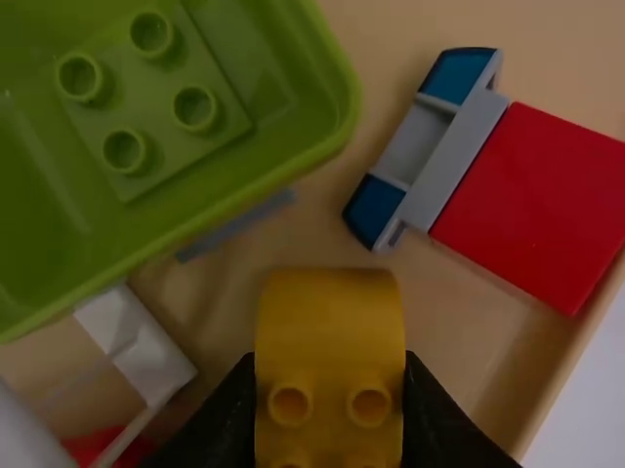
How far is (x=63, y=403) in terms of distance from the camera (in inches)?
3.93

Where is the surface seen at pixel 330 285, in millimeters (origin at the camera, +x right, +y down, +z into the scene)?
(2, 11, 89)

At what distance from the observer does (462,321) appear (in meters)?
0.097

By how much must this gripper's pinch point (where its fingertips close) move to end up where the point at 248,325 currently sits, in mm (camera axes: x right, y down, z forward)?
(-19, -11, 5)

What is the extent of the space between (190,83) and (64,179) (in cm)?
3.4

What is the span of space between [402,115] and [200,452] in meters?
0.084

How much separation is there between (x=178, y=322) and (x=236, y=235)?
0.028 meters

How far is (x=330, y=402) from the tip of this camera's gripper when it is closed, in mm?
17

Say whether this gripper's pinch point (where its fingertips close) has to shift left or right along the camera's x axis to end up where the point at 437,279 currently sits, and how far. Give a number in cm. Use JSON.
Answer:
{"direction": "right", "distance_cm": 2.9}

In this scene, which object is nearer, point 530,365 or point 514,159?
point 514,159

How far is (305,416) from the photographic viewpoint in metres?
0.076

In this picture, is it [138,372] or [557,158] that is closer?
[557,158]

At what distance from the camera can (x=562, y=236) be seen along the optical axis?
0.227 ft

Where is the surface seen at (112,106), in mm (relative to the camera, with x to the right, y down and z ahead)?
(-42, -27, 77)

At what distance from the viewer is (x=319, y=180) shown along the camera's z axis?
98 mm

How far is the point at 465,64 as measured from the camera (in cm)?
8.3

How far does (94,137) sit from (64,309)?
1.56 inches

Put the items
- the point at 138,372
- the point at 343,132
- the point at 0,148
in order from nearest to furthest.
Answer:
the point at 343,132, the point at 0,148, the point at 138,372

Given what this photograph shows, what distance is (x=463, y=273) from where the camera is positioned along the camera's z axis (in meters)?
0.097

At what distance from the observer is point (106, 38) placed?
2.99 inches

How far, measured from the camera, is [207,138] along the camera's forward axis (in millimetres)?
77

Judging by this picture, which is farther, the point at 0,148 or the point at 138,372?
the point at 138,372

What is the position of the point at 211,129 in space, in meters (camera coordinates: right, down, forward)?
(-0.022, -0.022, 0.075)

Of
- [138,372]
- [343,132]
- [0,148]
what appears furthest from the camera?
[138,372]

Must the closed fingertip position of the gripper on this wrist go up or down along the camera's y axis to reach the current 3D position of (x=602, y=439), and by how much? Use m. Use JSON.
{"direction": "down", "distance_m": 0.020}

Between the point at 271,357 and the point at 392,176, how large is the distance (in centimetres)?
4.7
